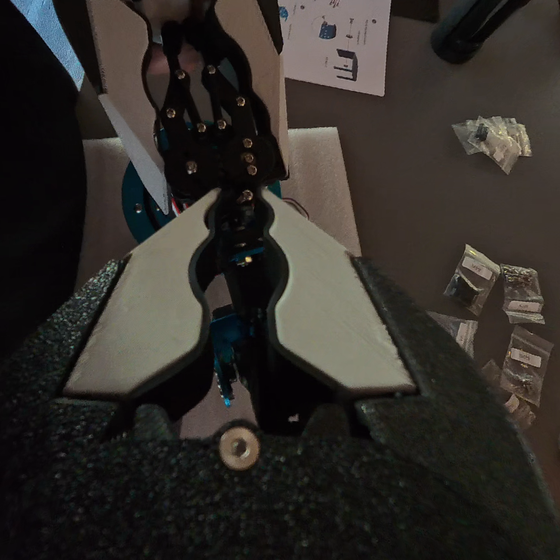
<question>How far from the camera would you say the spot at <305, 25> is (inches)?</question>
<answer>About 14.7 in.</answer>
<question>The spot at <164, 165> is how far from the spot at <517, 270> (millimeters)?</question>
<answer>382 mm or so.</answer>
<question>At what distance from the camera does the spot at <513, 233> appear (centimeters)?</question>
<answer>Around 39.6 cm.</answer>
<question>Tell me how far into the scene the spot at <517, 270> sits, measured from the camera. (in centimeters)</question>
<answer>Approximately 39.0 cm.</answer>
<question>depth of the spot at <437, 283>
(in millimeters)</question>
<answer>Depth: 372 mm.</answer>
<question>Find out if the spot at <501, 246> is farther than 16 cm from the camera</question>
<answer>Yes</answer>
